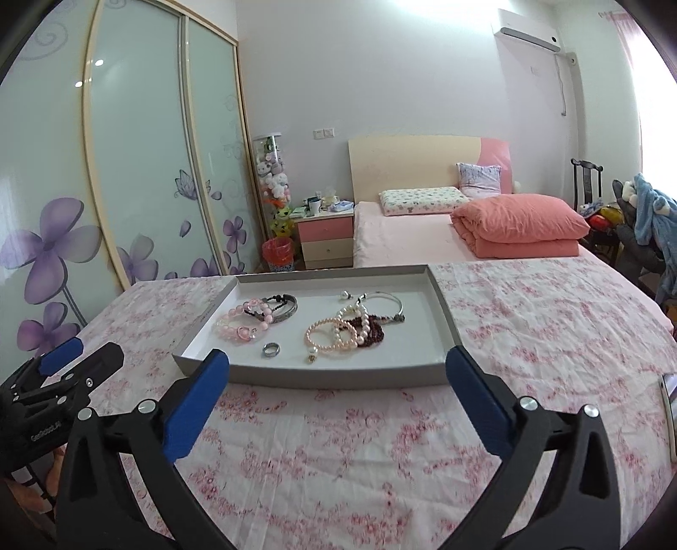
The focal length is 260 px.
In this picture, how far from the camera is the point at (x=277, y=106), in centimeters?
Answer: 191.7 centimeters
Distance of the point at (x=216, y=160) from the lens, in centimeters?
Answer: 158.7 centimeters
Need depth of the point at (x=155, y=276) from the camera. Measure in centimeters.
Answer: 106.4 centimeters
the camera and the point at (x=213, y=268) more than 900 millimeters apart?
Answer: Yep
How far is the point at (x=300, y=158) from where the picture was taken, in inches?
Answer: 83.9 inches
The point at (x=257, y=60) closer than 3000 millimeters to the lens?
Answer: Yep
